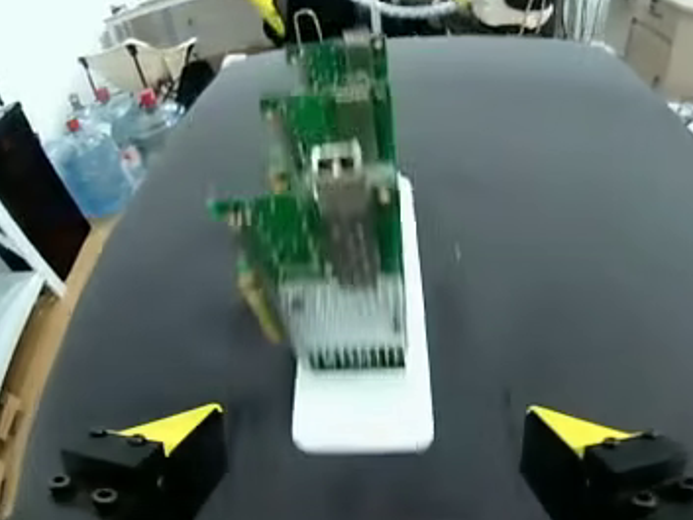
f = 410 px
In the real scene, the stand seen at (364, 393) and the spot at (619, 189) are separated by 30.0 centimeters, point to point.
From the camera's viewpoint, the closer of the spot at (75, 193) and the stand seen at (364, 393) is the stand seen at (364, 393).
The scene depth at the spot at (303, 248) is 15.0 centimeters.
Given the spot at (666, 189) and the spot at (350, 55), the farther one from the lens is the spot at (666, 189).
The 3D distance between the spot at (161, 381) and the spot at (75, 193) comes to 175.5 centimeters.
Checking the spot at (619, 189) against the spot at (289, 324), the one with less depth is the spot at (289, 324).
Along the camera's viewing axis, the spot at (161, 381) is 25.8 centimeters out.
